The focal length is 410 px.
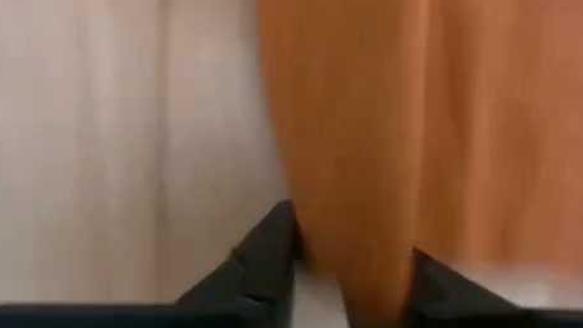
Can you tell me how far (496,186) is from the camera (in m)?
0.118

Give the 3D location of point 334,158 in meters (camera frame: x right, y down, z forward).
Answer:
(0.011, -0.001, 0.109)

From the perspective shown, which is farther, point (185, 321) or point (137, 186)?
point (137, 186)

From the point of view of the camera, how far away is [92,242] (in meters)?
0.105

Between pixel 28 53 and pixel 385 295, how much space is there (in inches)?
4.08

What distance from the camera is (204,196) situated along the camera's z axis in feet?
0.357

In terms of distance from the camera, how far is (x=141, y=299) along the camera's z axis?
0.107 metres

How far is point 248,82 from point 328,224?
0.140ft

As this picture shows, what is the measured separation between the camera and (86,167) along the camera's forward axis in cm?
10.5

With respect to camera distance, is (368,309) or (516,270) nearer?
(368,309)

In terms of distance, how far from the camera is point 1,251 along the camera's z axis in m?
0.103

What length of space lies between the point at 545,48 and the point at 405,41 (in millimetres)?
45

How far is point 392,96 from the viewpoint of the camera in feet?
0.360

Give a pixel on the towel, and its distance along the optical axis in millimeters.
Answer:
[358,233], 89 millimeters

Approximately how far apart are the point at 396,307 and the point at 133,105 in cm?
8.0

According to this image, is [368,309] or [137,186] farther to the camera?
[137,186]

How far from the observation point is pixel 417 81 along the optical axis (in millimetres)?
113

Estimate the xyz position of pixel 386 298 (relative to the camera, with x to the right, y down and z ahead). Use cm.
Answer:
(1.6, 2.2, 7.0)
